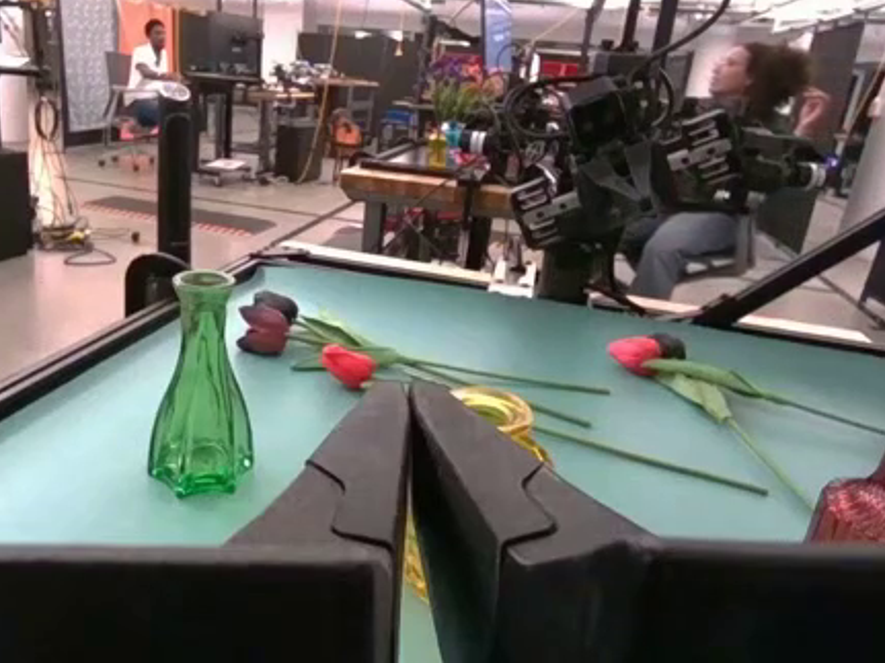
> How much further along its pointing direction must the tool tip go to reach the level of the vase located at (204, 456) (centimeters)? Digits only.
25.2
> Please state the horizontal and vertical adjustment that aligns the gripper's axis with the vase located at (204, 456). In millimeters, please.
left by 101 and down by 174
